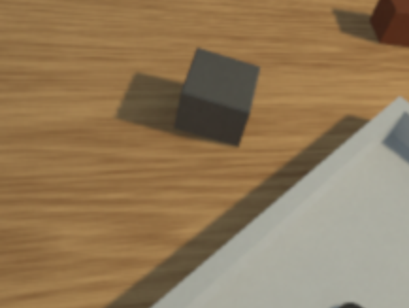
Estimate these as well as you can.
**Question:** Determine the additional camera distance of the spot at (334,27) over the block @ (217,97).
A. 0.096 m
B. 0.066 m
C. 0.045 m
**Answer:** A

**Question:** Which object lies further away from the lens, the spot at (104,184) or the spot at (276,57)?
A. the spot at (104,184)
B. the spot at (276,57)
**Answer:** B

**Question:** From where this photo was taken, how far away is the spot at (355,74)?
A. 0.304 m
B. 0.175 m
**Answer:** A

**Question:** Could you work out the distance between the spot at (276,57) and the block @ (217,97)?
A. 0.042 m
B. 0.079 m
**Answer:** B

**Question:** Compute the norm of the vector from the spot at (104,184) to the spot at (355,74).
A. 0.091 m
B. 0.052 m
C. 0.030 m
D. 0.160 m
**Answer:** D

